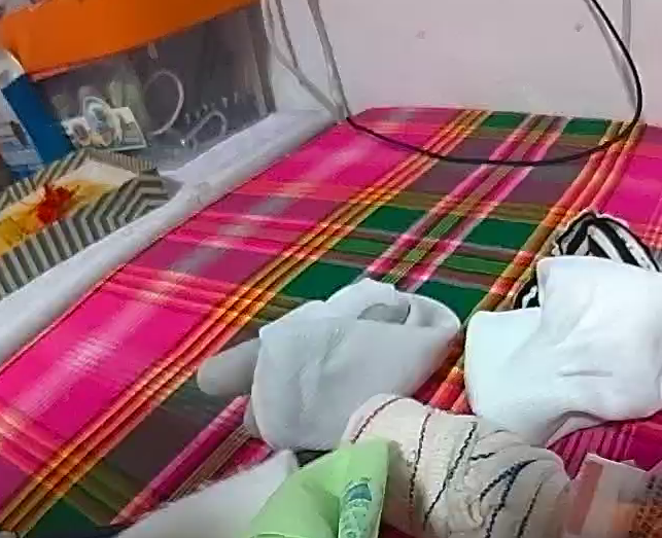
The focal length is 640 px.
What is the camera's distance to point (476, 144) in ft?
1.665

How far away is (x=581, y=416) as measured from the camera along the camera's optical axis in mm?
208

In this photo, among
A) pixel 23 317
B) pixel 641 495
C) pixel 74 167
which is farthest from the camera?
pixel 74 167

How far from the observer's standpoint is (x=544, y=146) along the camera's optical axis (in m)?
0.480

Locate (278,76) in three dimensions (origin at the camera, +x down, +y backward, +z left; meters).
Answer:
(-0.224, -0.707, 0.059)

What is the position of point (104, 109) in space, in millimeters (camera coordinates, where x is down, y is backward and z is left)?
(-180, -637, 237)

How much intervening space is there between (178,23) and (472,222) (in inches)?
14.12

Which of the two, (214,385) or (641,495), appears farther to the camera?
(214,385)

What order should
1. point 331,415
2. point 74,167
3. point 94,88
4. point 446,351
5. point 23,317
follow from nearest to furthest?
1. point 331,415
2. point 446,351
3. point 23,317
4. point 94,88
5. point 74,167

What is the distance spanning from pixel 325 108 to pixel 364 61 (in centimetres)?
8.0

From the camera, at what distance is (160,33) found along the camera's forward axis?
0.555m

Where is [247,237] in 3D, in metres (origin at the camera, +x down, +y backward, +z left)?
(-0.023, -0.436, 0.057)

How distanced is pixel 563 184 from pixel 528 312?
21.6 centimetres

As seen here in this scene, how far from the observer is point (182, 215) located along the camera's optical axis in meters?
0.520

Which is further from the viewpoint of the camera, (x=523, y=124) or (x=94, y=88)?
(x=94, y=88)

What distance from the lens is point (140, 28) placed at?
0.540 m

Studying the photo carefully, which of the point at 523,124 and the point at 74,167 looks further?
the point at 74,167

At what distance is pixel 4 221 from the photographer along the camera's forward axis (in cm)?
64.9

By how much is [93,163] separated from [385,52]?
34.1cm

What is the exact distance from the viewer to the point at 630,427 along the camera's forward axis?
0.221m

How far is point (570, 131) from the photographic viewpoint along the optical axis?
1.642 ft

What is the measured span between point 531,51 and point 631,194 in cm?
20.2

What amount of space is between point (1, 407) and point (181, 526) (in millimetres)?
208
